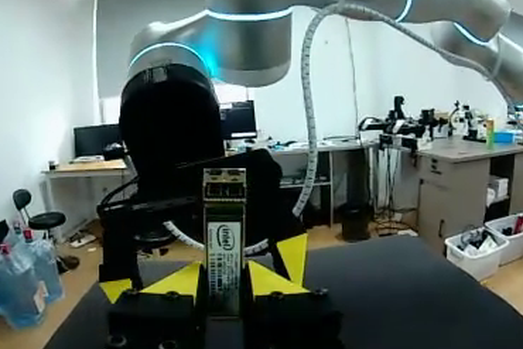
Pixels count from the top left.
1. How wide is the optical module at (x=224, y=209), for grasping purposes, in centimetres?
1.5 cm
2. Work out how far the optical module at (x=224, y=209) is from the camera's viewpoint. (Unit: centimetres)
11.7 cm
